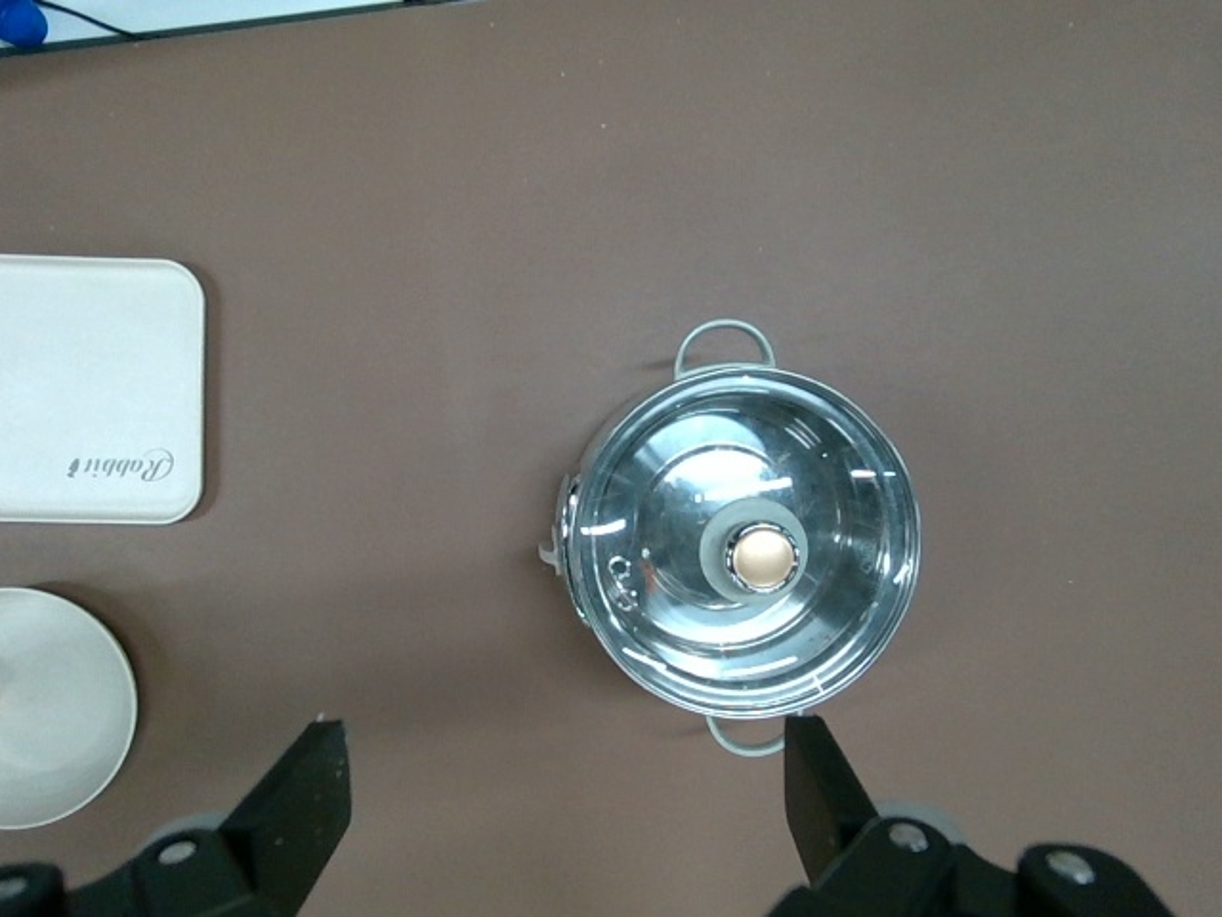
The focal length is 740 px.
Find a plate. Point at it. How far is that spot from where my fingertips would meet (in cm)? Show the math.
Where the fingertips would meet: at (567, 730), depth: about 16.4 cm
Plate: at (65, 673), depth: about 62.1 cm
Ahead = object depth - fingertip depth = 62.1 - 16.4 = 45.7 cm
Right of the fingertips: about -45.6 cm
Down from the fingertips: about 12.0 cm
Straight-line distance = sqrt(ahead^2 + right^2 + down^2) = sqrt(45.7^2 + (-45.6)^2 + 12.0^2) = 65.7 cm
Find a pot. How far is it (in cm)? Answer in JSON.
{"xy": [736, 545], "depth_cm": 45.7}
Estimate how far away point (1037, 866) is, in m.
0.10
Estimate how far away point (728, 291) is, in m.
0.63
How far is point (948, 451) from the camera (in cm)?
64.2
